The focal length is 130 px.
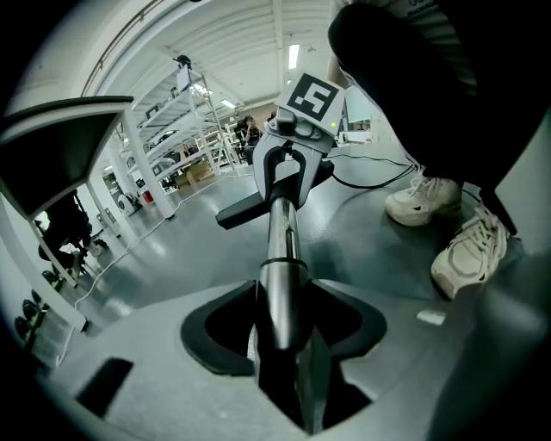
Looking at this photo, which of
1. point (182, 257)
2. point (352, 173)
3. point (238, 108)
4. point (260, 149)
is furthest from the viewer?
point (238, 108)

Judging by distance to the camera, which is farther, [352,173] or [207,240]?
[352,173]

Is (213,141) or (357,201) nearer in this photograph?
(357,201)

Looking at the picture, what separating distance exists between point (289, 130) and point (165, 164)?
220.3cm

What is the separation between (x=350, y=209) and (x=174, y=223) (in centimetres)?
73.8

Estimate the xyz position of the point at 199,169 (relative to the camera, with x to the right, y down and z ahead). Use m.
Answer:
(-1.089, -0.696, 1.570)

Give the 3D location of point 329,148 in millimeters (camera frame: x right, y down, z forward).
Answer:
(85, -119, 193)

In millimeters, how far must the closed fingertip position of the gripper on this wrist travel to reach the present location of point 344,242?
172

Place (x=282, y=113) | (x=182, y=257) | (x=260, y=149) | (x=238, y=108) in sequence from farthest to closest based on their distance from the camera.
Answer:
(x=238, y=108) → (x=182, y=257) → (x=260, y=149) → (x=282, y=113)

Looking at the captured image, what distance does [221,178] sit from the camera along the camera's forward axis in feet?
3.629

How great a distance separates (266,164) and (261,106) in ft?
23.106

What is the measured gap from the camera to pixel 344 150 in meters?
0.925

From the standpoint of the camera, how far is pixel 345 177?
1.547ft

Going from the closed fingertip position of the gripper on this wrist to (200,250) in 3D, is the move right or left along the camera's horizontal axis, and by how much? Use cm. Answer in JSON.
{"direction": "left", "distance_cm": 22.2}

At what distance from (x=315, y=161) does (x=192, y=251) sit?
1.248 ft

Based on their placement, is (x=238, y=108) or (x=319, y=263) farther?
(x=238, y=108)

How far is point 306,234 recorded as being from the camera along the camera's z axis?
10.88 inches

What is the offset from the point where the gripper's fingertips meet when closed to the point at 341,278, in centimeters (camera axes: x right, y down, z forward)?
(8.9, 3.8, 6.8)

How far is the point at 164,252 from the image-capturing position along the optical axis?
35.5 centimetres

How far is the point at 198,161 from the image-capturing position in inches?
63.32

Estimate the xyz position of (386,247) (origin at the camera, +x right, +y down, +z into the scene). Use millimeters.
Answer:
(197, 51, 192)

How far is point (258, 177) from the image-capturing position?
0.724 ft

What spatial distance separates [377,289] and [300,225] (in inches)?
8.05

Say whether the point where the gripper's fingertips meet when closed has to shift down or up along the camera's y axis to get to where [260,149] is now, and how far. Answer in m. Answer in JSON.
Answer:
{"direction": "up", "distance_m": 0.177}

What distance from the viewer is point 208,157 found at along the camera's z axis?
133.3cm

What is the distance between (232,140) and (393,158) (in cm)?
659.8

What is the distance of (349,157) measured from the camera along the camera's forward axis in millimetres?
713
